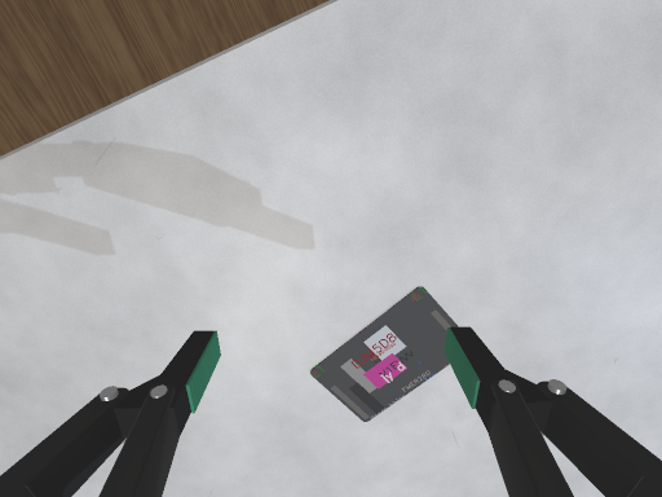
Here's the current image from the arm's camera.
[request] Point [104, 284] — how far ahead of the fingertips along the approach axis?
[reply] 2 inches
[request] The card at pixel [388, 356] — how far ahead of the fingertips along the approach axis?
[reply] 2 inches
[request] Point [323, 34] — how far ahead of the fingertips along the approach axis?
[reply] 2 inches
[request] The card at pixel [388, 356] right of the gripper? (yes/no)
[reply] yes
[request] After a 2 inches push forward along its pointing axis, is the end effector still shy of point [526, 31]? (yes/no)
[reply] yes
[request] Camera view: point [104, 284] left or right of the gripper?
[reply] left
